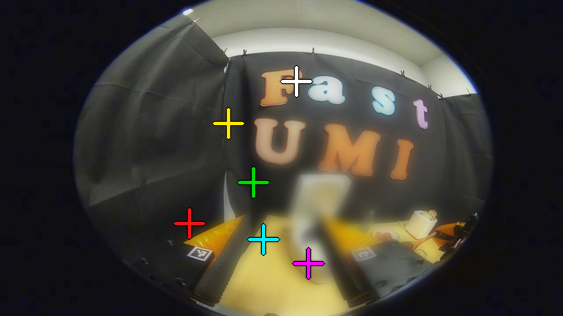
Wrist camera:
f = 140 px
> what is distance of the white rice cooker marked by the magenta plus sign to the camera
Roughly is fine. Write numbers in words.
thirty-two centimetres
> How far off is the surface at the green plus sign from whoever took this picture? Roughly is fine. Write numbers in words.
one hundred centimetres
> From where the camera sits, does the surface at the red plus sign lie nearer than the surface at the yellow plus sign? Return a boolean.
true
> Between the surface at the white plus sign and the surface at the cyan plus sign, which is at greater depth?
the surface at the white plus sign
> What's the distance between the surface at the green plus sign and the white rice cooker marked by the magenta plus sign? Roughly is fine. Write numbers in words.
seventy-six centimetres
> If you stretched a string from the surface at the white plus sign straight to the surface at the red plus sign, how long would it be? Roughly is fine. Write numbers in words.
one hundred eighteen centimetres
